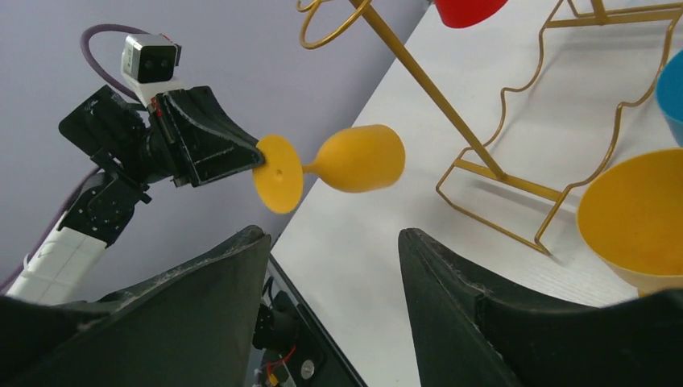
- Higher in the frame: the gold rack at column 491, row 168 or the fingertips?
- the gold rack at column 491, row 168
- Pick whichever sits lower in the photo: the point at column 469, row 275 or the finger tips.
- the point at column 469, row 275
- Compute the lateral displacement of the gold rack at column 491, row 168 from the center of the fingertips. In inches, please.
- 7.1 inches to the right
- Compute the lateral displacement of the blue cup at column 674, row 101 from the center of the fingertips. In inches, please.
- 8.9 inches to the right
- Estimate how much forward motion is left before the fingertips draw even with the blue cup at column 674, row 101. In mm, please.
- 113 millimeters
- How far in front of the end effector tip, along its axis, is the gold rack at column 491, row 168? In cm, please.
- 20.0 centimeters
